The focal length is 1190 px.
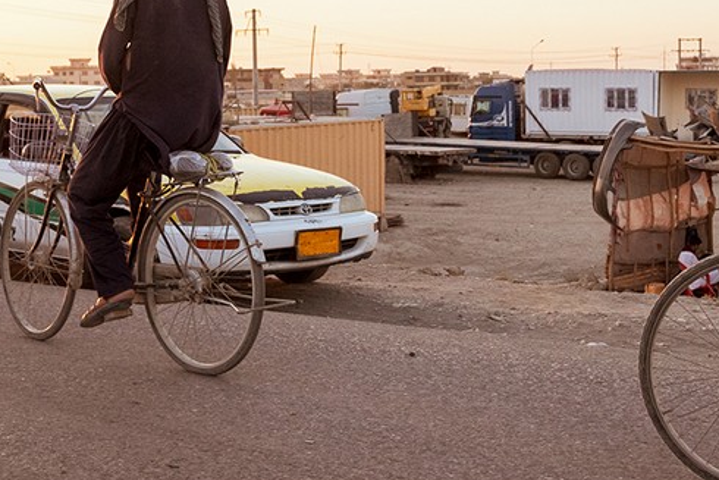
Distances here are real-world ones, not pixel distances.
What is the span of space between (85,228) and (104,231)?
0.08 metres

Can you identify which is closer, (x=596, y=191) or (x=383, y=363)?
(x=596, y=191)

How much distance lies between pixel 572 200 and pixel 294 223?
62.1 feet

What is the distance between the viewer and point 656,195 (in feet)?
36.4

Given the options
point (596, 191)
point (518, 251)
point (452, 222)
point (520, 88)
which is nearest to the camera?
point (596, 191)

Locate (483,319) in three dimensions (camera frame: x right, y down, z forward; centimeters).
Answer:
(86, 55, 824)

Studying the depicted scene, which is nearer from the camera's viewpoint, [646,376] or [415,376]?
[646,376]

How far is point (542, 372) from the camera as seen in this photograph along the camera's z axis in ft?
16.8

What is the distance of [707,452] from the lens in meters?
3.58

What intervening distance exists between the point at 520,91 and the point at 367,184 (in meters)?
20.2

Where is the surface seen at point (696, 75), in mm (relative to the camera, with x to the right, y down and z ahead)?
(11758, -5730, 40484)

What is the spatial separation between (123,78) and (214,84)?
387 millimetres

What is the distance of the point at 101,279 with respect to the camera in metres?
5.50

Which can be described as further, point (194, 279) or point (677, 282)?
point (194, 279)

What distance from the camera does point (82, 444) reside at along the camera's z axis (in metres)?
4.35

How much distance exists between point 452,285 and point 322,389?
5669 mm

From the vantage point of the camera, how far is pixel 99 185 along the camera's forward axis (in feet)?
17.9

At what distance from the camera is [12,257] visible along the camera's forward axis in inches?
250

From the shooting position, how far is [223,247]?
5.14 m

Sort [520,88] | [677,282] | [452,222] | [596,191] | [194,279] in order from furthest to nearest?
[520,88] → [452,222] → [194,279] → [596,191] → [677,282]

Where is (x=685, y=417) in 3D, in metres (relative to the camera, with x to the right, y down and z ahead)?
(1.00, 0.55, 3.62)

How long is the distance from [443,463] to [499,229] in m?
17.5

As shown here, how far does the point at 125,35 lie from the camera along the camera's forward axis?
17.5ft
